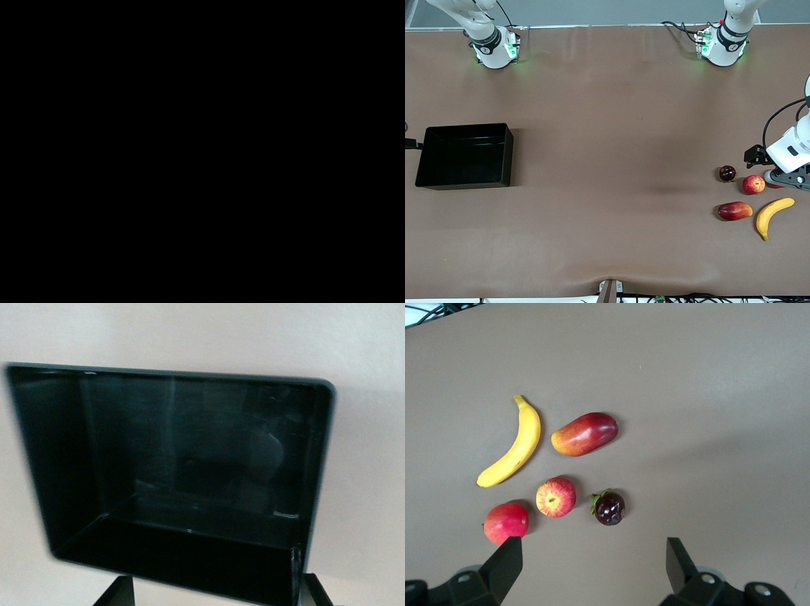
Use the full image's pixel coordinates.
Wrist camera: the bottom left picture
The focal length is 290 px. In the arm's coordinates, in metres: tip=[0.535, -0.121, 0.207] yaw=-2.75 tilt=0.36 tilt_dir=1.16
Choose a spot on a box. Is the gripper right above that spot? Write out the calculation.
Box: pixel (184, 482)
Going straight down, the gripper lands at: (269, 464)
Error right in the picture: about -0.119 m
Error up in the picture: about -0.036 m
Picture right, in the arm's axes = (cos(yaw), sin(yaw)) = (cos(-2.75), sin(-2.75)) = (-0.924, -0.382)
Picture up, in the arm's axes = (-sin(yaw), cos(yaw)) = (0.382, -0.924)
Move = error right * picture right + error up * picture up = -0.119 * (-0.924, -0.382) + (-0.036) * (0.382, -0.924) = (0.096, 0.079) m
Goal = tip + move = (0.535, -0.121) + (0.096, 0.079) = (0.631, -0.042) m
Distance to move = sqrt(0.096^2 + 0.079^2) = 0.124 m
Lined up (within 0.02 m)? 0.124 >= 0.02, so no
